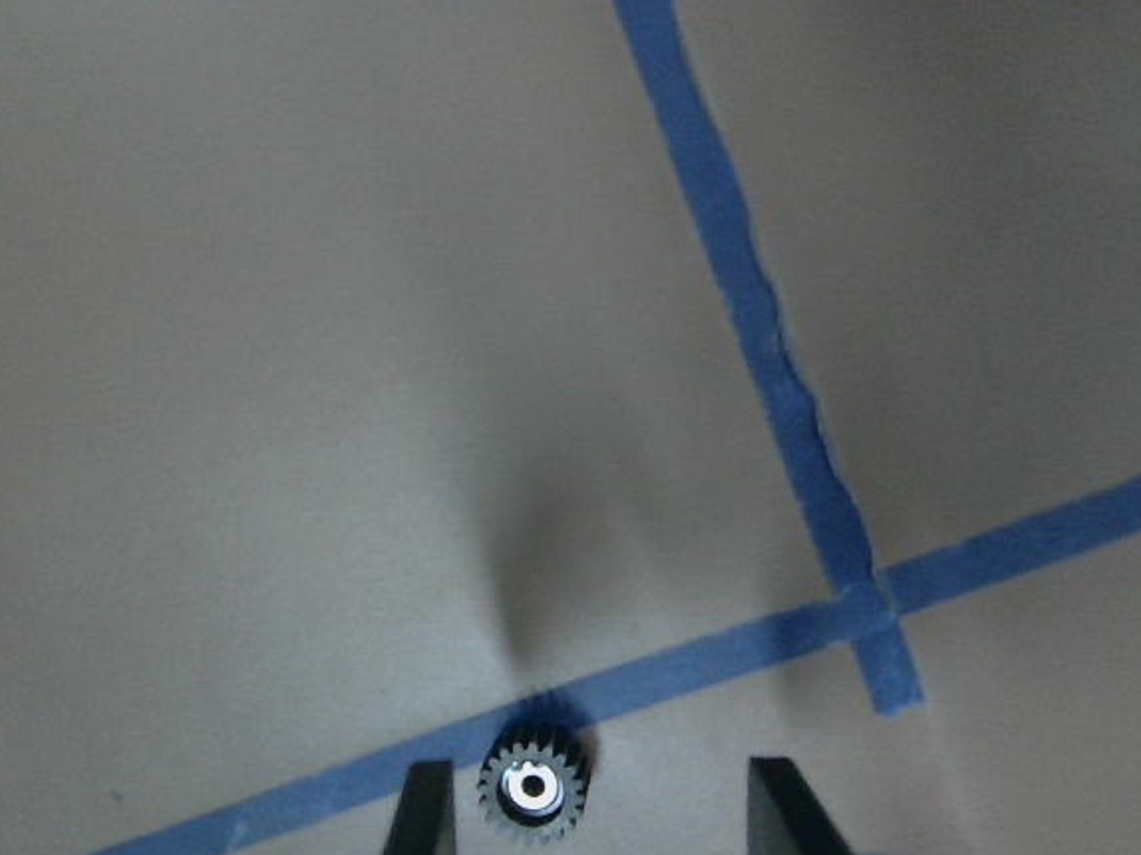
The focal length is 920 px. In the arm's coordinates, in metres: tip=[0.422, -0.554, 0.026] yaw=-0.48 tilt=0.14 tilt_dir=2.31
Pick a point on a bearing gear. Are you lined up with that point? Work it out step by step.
Bearing gear: at (533, 780)
Spot straight below the gripper: (607, 751)
Offset right in the image ≈ -0.015 m
Offset up in the image ≈ -0.004 m
Image right, in the arm's axes = (cos(yaw), sin(yaw)) = (cos(-0.48), sin(-0.48)) = (0.887, -0.462)
Image up, in the arm's axes = (-sin(yaw), cos(yaw)) = (0.462, 0.887)
Move = offset right × image right + offset up × image up = -0.015 × (0.887, -0.462) + (-0.004) × (0.462, 0.887) = (-0.015, 0.003) m
Target = tip + move = (0.422, -0.554) + (-0.015, 0.003) = (0.407, -0.551) m
Distance to move = √((-0.015)² + 0.003²) = 0.015 m
Lined up (within 0.02 m)? 0.015 < 0.02, so yes
